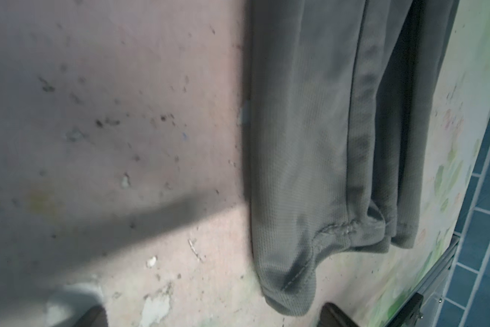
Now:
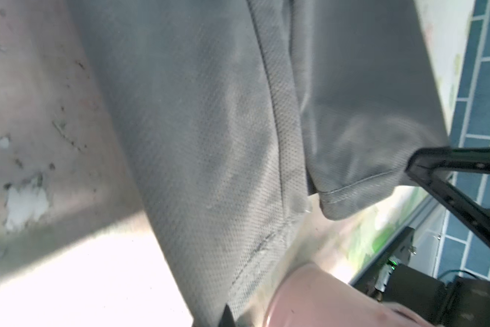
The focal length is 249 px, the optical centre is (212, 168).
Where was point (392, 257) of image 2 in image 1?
[403, 324]
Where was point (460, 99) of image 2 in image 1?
[474, 174]
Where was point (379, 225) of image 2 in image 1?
[396, 294]
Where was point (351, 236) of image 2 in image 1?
[373, 306]
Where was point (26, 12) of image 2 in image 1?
[191, 156]
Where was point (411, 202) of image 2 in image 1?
[423, 269]
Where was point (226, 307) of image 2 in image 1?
moved
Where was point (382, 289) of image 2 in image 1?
out of view
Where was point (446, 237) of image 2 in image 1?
[446, 300]
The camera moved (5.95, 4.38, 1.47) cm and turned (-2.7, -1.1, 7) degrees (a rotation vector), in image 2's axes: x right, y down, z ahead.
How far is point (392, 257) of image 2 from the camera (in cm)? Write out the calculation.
Match in image 1: (403, 324)
Lens distortion: small, but non-square pixels can throw off triangulation
Estimated depth ≈ 37.9 cm
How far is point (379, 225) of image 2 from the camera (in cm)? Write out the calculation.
Match in image 1: (396, 294)
Lens distortion: small, but non-square pixels can throw off triangulation
Estimated depth ≈ 35.1 cm
